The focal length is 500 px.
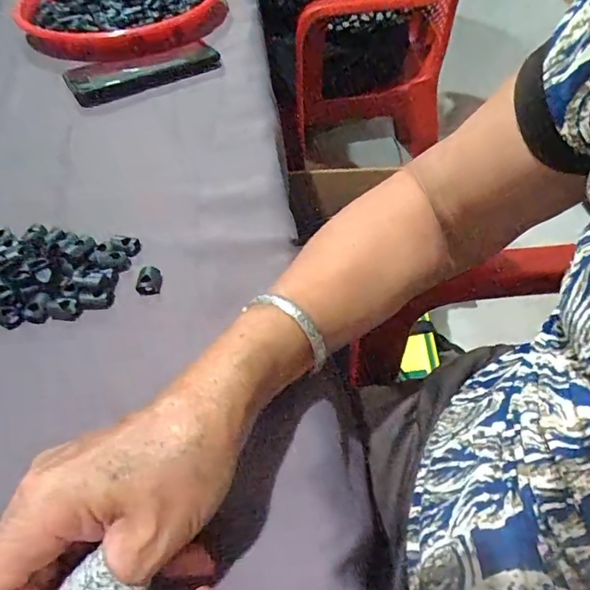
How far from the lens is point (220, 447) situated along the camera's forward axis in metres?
0.214

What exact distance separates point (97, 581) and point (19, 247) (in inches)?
10.73

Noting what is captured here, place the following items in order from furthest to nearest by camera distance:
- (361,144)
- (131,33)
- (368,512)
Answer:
(361,144) > (131,33) > (368,512)

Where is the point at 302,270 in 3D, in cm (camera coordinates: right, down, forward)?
(0.4, -1.5, 29.6)

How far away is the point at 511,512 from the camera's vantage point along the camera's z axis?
0.239 m

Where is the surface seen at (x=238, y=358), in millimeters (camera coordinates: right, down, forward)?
(-26, 30, 238)

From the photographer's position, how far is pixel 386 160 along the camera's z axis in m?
1.517

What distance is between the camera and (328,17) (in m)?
0.757

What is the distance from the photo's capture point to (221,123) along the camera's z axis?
494 mm

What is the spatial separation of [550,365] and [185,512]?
19.0 cm

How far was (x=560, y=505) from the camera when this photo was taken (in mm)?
217

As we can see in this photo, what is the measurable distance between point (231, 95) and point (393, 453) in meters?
0.392

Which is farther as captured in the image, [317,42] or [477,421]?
[317,42]

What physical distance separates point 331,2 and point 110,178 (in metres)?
0.483

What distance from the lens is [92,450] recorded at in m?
0.205

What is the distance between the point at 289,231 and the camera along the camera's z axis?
39.3 cm

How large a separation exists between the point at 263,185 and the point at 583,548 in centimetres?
34.6

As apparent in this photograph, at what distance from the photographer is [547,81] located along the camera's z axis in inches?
9.31

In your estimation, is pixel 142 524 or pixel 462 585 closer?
pixel 142 524

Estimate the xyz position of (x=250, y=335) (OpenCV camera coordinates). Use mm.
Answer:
(-22, 20, 248)

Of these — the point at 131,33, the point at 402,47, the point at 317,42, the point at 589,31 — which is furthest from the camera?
the point at 402,47

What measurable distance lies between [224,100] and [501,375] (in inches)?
15.13

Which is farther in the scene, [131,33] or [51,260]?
[131,33]
